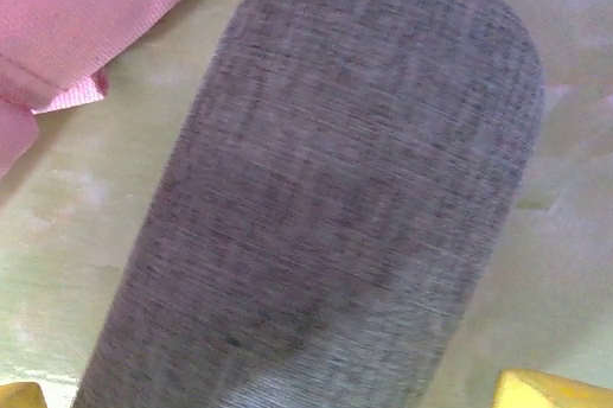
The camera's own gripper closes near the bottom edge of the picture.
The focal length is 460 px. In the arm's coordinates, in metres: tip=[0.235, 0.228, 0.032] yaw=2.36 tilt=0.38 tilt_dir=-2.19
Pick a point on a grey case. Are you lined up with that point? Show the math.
Grey case: pixel (327, 230)
Where the gripper would land: (268, 398)
Error right in the picture ≈ 0.011 m
Error up in the picture ≈ 0.035 m
Picture right, in the arm's axes = (cos(yaw), sin(yaw)) = (cos(2.36), sin(2.36)) = (-0.710, 0.704)
Picture up, in the arm's axes = (-sin(yaw), cos(yaw)) = (-0.704, -0.710)
Move = error right × picture right + error up × picture up = 0.011 × (-0.710, 0.704) + 0.035 × (-0.704, -0.710) = (-0.032, -0.017) m
Target = tip + move = (0.235, 0.228) + (-0.032, -0.017) = (0.203, 0.211) m
Distance to move = √((-0.032)² + (-0.017)²) = 0.036 m
Lined up (within 0.02 m)? 0.036 ≥ 0.02, so no
